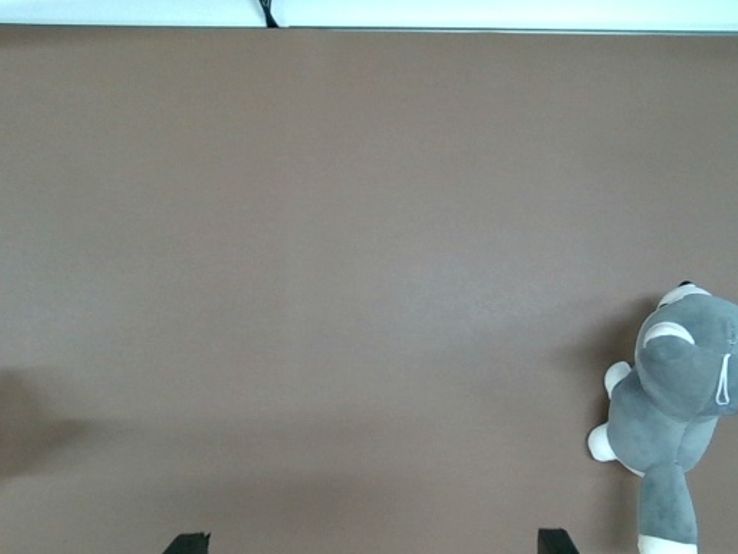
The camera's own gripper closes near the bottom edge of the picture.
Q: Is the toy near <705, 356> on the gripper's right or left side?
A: right
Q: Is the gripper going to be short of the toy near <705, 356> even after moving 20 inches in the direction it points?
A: no
